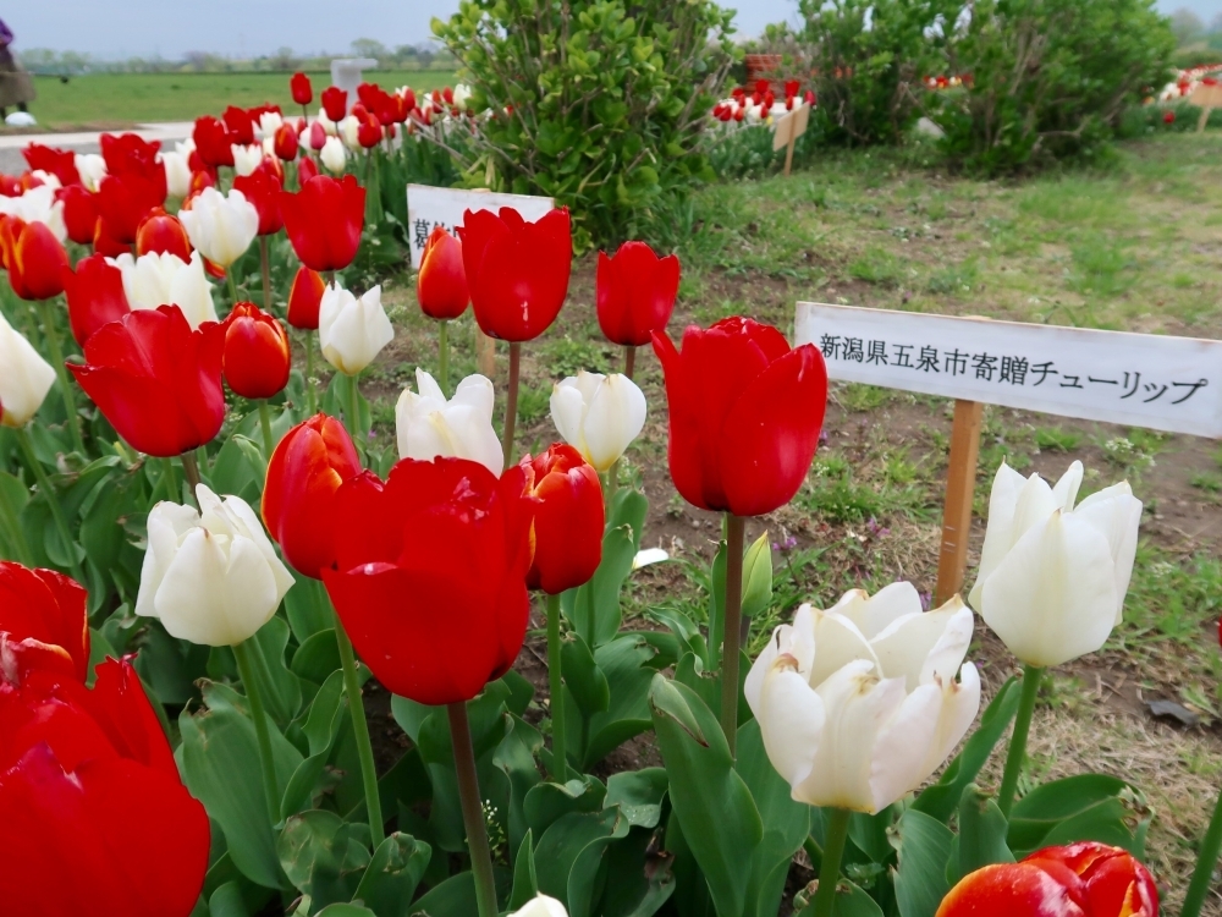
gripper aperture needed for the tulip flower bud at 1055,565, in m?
0.054 meters wide.
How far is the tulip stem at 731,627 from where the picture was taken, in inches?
20.4 inches.
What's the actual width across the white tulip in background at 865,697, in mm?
77 millimeters wide.
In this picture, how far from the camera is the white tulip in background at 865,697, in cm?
I'd say 37.5 centimeters.
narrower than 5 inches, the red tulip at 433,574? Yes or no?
yes
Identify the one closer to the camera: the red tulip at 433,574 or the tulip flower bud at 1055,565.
the red tulip
